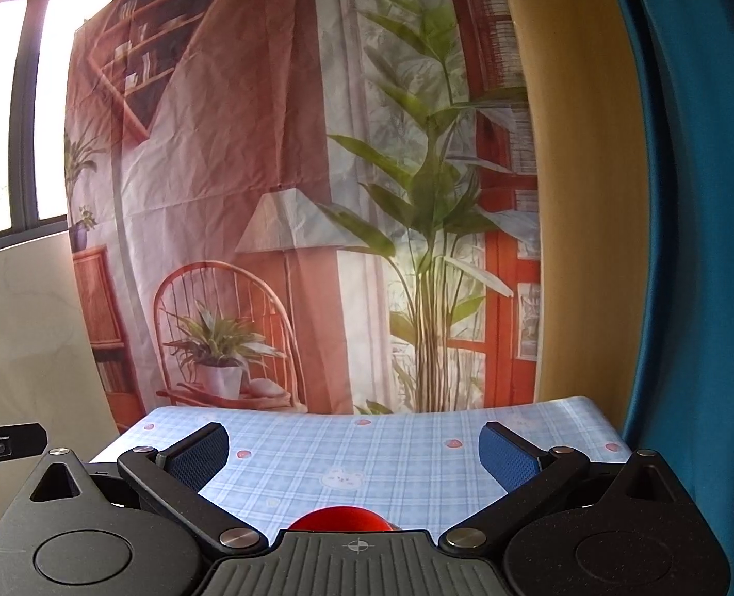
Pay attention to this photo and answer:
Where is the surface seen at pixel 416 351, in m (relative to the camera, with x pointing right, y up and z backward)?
(0.099, -0.107, -0.768)

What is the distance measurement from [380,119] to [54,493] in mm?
731

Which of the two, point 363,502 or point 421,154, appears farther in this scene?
point 421,154

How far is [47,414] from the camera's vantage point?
92.5 cm

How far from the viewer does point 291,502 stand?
0.473 metres

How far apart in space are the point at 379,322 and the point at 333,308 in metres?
0.097

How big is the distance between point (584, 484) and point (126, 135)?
1.106 metres

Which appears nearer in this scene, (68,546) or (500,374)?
(68,546)

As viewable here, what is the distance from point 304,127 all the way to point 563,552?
779 millimetres

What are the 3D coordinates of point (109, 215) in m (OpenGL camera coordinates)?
(-0.695, 0.242, -0.865)

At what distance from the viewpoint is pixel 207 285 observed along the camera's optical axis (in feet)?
2.742

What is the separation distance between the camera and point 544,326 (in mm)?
704

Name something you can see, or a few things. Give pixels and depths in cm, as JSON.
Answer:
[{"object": "blue checked tablecloth", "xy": [403, 459], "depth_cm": 56.0}, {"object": "glossy red round dish", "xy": [340, 519], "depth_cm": 35.2}]

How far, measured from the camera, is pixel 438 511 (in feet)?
1.436

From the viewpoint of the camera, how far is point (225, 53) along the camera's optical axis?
0.700m

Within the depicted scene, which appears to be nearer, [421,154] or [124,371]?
[421,154]

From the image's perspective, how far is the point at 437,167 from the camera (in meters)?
0.677

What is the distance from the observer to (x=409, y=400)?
796 millimetres
